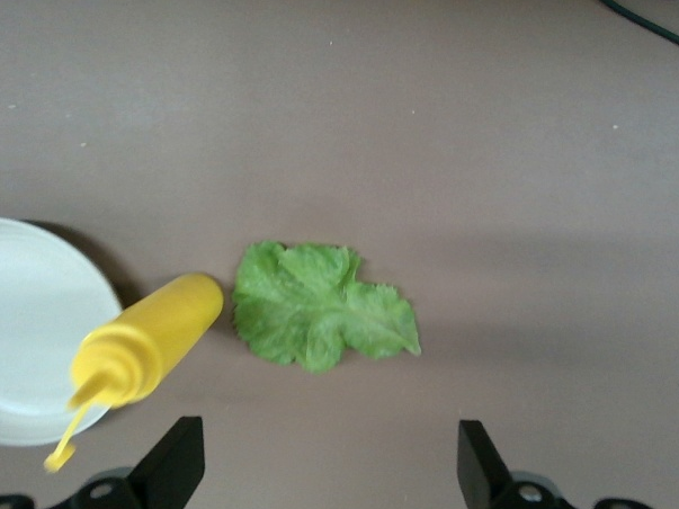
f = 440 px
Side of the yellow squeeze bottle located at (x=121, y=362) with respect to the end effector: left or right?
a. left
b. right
a
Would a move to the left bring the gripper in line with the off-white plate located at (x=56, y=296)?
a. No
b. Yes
b
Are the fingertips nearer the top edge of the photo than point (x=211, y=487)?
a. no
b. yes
b
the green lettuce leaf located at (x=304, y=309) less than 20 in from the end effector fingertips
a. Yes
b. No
a
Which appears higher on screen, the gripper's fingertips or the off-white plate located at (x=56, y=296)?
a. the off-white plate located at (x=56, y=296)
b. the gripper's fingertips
a
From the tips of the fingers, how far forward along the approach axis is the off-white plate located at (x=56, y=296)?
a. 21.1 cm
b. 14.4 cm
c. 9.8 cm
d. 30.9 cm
a
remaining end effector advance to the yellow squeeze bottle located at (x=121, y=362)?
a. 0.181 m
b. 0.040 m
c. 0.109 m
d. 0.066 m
d
